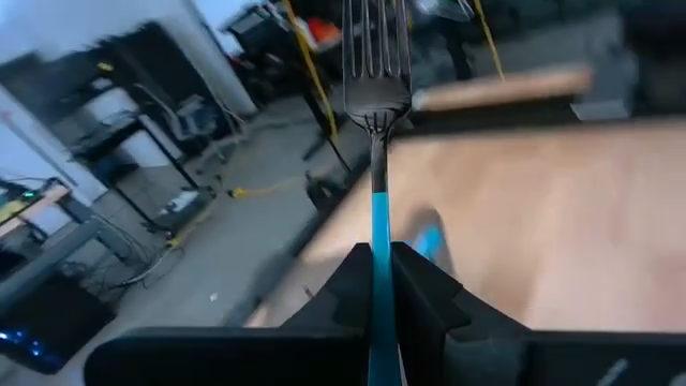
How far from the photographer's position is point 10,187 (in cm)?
236.5

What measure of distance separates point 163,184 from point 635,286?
403.8 cm

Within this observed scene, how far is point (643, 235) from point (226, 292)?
201.0 centimetres

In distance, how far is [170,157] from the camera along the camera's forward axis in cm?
307.0

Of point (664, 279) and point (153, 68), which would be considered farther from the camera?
point (153, 68)

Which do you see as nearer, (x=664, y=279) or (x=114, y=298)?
(x=664, y=279)

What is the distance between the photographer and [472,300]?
6.8 cm

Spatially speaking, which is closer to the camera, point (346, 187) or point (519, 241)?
point (519, 241)

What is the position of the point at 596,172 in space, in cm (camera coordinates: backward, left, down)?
(-36.1, -26.3, -2.5)

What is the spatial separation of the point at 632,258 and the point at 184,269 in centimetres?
255.3

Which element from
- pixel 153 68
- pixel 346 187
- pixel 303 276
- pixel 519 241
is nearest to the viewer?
pixel 519 241

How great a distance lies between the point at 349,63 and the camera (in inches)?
4.81

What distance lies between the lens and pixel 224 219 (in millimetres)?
2725

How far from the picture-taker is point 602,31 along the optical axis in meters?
2.32

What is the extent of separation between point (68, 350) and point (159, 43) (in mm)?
2769

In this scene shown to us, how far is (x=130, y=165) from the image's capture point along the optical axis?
4135 millimetres

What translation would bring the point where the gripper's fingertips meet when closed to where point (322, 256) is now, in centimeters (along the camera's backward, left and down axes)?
(-34.8, 4.2, 6.1)

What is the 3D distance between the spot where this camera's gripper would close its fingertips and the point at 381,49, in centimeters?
7.1

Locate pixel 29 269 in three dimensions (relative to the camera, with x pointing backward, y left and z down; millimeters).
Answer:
(-2183, 2014, 467)

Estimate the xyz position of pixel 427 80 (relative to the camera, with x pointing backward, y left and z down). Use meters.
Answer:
(-2.831, -0.662, -0.943)

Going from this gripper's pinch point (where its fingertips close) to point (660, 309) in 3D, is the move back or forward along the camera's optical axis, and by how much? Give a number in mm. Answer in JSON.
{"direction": "forward", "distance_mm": 132}

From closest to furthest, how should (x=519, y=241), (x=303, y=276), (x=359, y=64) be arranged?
1. (x=359, y=64)
2. (x=519, y=241)
3. (x=303, y=276)

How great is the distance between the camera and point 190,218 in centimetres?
295.4

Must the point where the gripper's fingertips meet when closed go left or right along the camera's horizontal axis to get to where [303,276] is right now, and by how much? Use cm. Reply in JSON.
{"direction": "left", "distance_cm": 5.8}

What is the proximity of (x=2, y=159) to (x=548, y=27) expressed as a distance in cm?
516.2

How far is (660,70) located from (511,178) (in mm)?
178

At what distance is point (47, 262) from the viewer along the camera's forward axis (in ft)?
7.29
